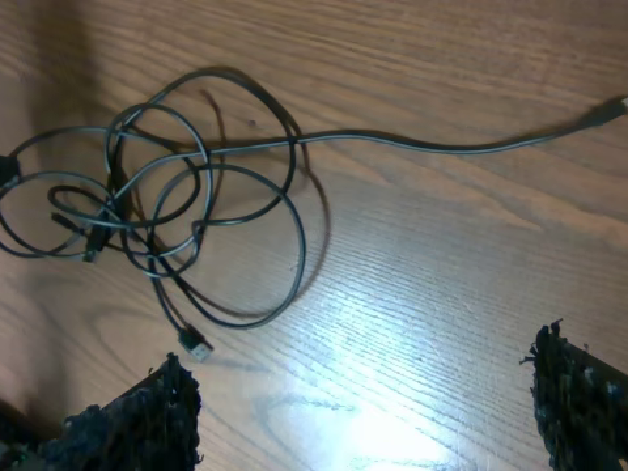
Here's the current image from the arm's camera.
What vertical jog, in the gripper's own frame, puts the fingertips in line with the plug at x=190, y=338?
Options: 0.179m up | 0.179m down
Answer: 0.179m down
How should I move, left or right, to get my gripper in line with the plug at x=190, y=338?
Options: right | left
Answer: left
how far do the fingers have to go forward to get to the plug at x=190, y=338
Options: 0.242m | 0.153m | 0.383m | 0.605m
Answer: 0.242m
